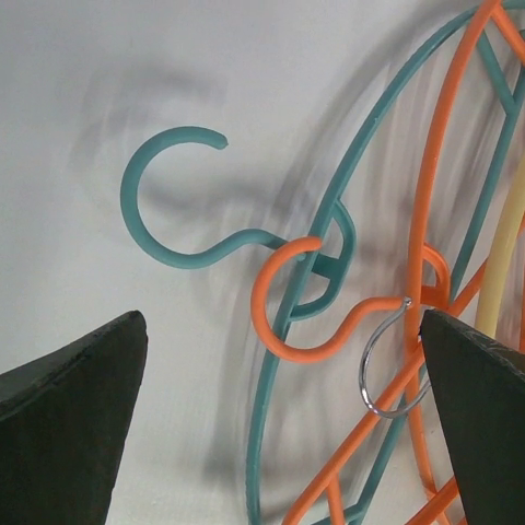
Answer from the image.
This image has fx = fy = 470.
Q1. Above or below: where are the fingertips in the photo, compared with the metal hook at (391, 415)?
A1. Above

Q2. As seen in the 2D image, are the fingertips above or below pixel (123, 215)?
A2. Below

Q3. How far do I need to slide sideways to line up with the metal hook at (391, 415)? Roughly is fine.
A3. Right 2 in

